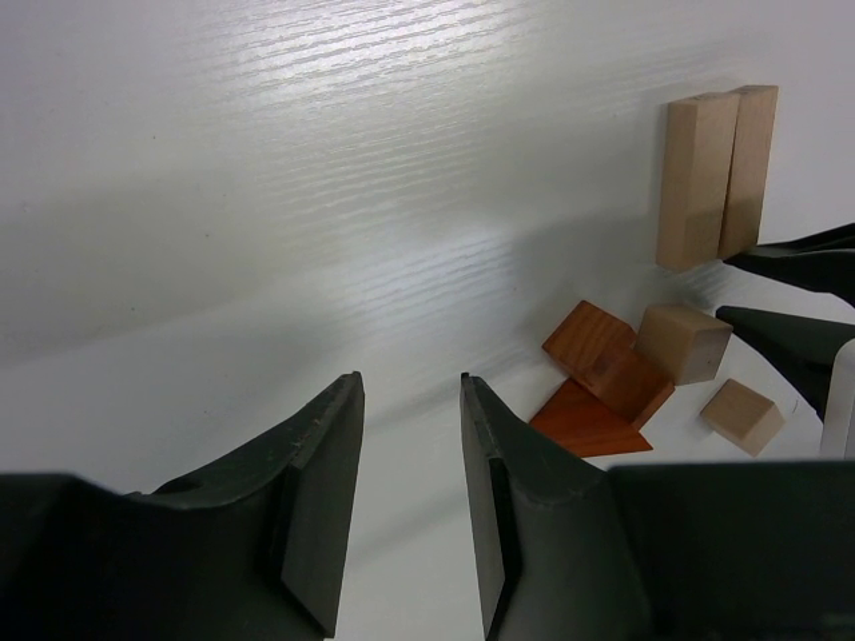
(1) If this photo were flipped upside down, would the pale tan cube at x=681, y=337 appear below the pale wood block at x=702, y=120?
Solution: No
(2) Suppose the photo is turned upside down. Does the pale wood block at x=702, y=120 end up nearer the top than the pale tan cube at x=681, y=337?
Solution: No
